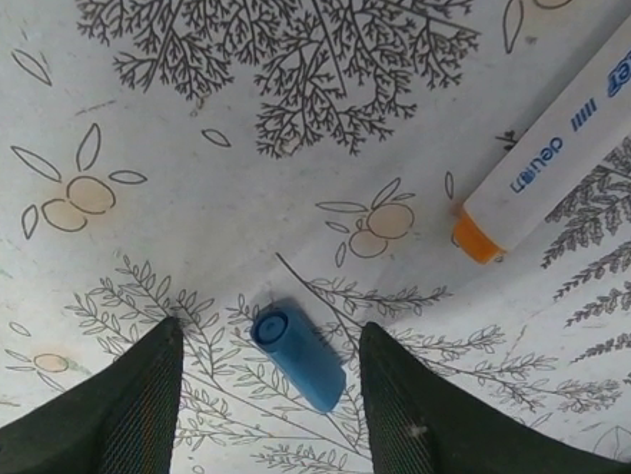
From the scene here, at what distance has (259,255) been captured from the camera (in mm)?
133

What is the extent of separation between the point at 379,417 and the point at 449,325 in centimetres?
4.3

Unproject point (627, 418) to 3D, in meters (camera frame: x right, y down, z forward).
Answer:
(0.098, 0.057, 0.196)

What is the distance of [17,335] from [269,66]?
93 millimetres

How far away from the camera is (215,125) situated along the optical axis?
0.110 m

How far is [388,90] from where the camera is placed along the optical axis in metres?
0.109

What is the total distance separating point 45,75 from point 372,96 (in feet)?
0.183

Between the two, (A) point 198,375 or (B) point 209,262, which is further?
(A) point 198,375

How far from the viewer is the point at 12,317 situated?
0.140 meters

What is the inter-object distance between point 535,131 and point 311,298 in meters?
0.061

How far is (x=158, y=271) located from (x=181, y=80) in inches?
1.85

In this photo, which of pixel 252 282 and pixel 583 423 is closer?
pixel 252 282

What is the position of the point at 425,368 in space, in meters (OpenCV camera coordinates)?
(0.020, 0.024, 0.113)

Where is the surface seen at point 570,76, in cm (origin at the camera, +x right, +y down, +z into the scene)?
(4.4, -2.8, 11.0)

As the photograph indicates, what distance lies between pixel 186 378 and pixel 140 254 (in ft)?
0.155

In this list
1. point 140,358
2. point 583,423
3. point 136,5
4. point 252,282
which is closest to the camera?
point 136,5

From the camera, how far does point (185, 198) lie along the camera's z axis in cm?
12.1

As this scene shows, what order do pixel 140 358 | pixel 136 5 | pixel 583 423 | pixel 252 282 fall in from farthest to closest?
pixel 583 423
pixel 252 282
pixel 140 358
pixel 136 5

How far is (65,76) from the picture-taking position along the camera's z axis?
10.1 centimetres

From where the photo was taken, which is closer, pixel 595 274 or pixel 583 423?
pixel 595 274

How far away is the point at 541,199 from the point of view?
11.4 cm

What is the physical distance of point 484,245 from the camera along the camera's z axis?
12.2 centimetres

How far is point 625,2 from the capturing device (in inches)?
4.01
